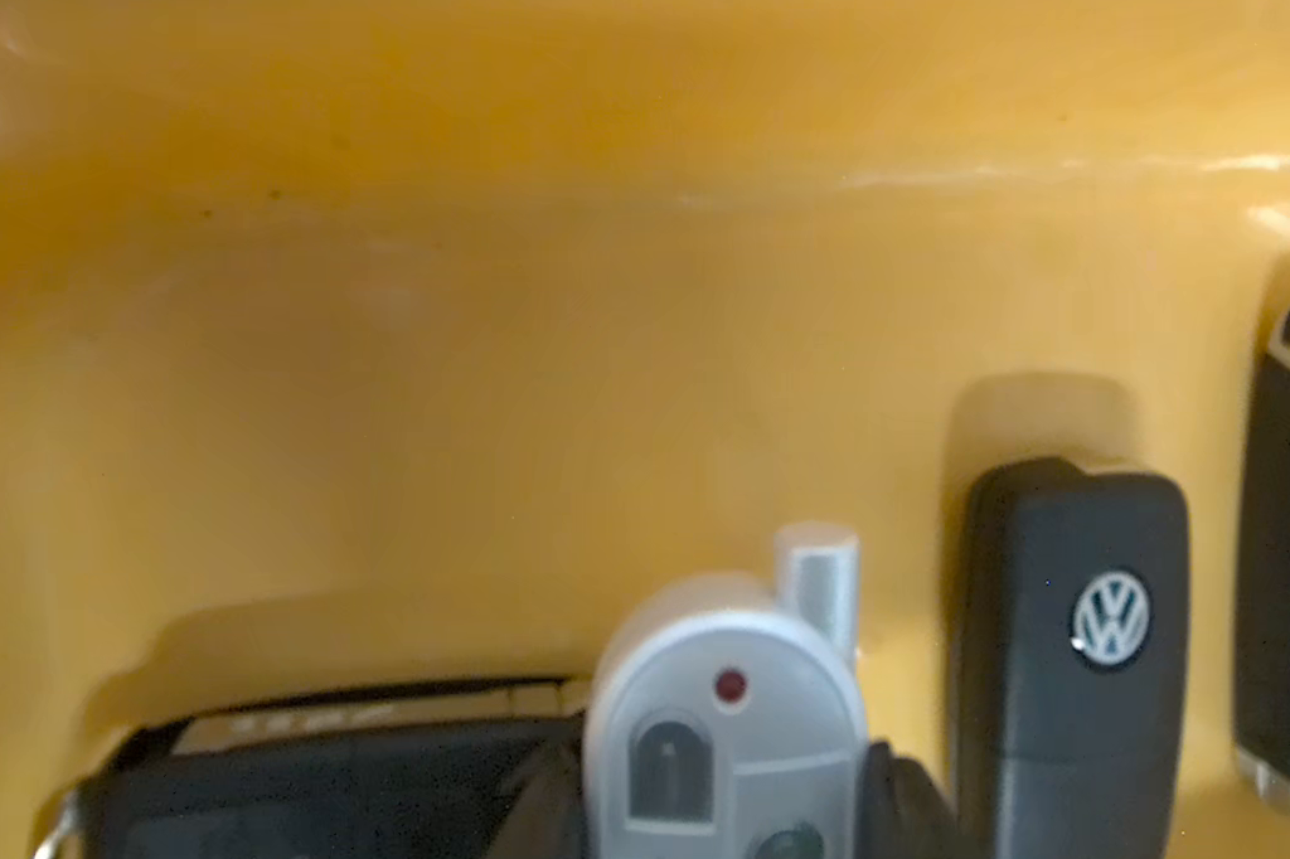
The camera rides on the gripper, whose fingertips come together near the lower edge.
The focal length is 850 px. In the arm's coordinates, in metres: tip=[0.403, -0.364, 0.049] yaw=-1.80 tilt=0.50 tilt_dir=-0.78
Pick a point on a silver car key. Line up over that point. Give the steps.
Silver car key: pixel (722, 726)
Where the gripper would land: (712, 814)
Error right in the image ≈ -0.002 m
Error up in the image ≈ 0.016 m
Image right, in the arm's axes = (cos(yaw), sin(yaw)) = (cos(-1.80), sin(-1.80)) = (-0.227, -0.974)
Image up, in the arm's axes = (-sin(yaw), cos(yaw)) = (0.974, -0.227)
Move = error right × image right + error up × image up = -0.002 × (-0.227, -0.974) + 0.016 × (0.974, -0.227) = (0.016, -0.002) m
Target = tip + move = (0.403, -0.364) + (0.016, -0.002) = (0.419, -0.366) m
Length of the move = √(0.016² + (-0.002)²) = 0.016 m
Lined up before the move (within 0.02 m)? 0.016 < 0.02, so yes
